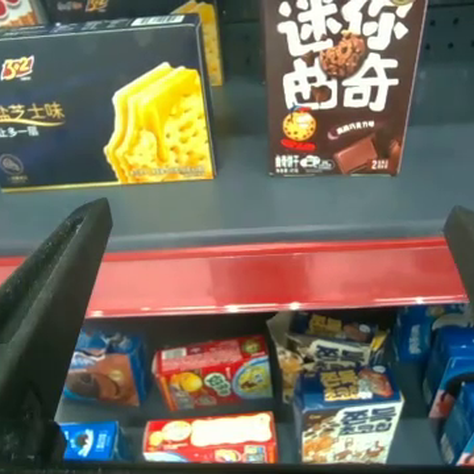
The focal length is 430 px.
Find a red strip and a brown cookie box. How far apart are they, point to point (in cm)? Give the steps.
Red strip: pixel (257, 275), depth ~ 26.3 cm
Brown cookie box: pixel (341, 86), depth ~ 26.9 cm
Gap across the image ~ 12.9 cm
Depth gap = 26.9 - 26.3 = 0.6 cm
Total distance = sqrt(gap across the image**2 + depth gap**2) = sqrt(12.9**2 + 0.6**2) = 12.9 cm
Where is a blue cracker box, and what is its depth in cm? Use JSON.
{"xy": [79, 107], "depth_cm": 27.9}
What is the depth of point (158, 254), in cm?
26.5
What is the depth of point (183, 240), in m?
0.269
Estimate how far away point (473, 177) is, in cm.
30.3
